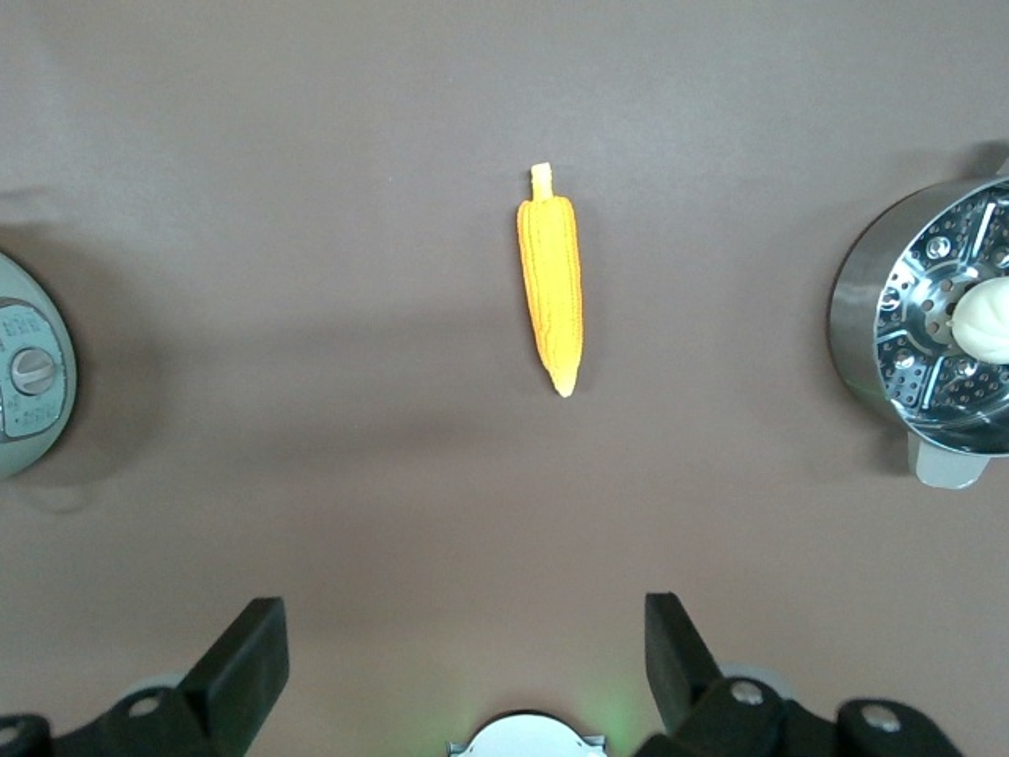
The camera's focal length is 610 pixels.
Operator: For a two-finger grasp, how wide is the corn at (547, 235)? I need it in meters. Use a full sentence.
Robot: The width of the corn at (547, 235) is 0.047 meters.
